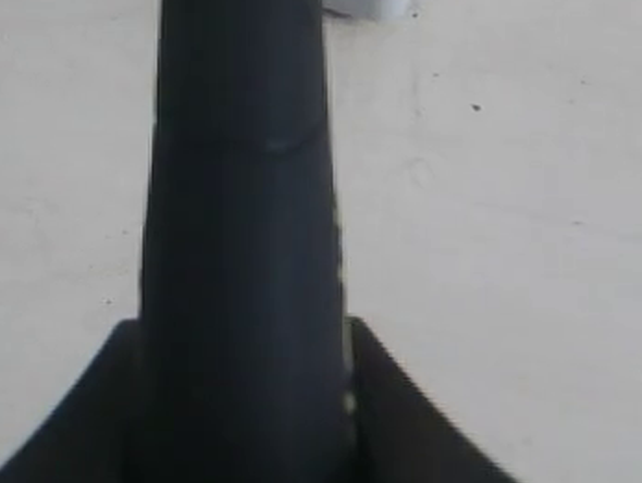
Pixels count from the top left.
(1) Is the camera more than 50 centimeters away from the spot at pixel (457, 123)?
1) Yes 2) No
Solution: 2
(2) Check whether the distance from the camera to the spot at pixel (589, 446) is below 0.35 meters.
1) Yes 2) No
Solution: 1
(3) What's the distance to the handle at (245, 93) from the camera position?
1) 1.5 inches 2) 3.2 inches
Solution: 2
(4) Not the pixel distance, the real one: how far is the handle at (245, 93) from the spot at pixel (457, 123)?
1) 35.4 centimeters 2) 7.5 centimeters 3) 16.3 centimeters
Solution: 3
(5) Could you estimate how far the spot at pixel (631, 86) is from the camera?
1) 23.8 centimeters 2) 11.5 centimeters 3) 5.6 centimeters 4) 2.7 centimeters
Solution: 1
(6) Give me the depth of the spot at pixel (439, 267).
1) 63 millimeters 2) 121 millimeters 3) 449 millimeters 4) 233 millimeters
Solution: 4
